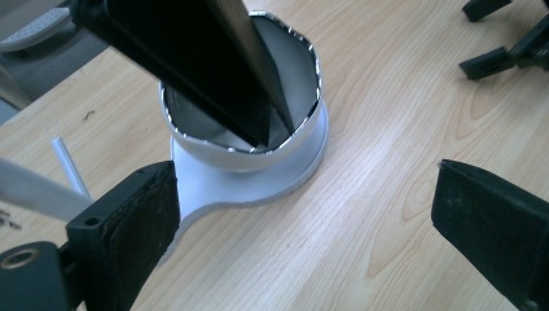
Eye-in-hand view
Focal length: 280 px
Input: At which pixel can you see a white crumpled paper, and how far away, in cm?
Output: not visible
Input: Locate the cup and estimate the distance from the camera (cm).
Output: x=259, y=152, 20.6 cm
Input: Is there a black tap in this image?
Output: no
